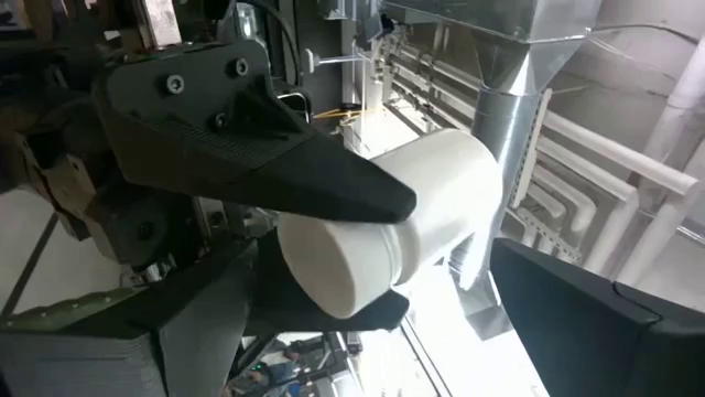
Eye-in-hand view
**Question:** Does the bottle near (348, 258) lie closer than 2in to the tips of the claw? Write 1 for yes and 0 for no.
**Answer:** 1

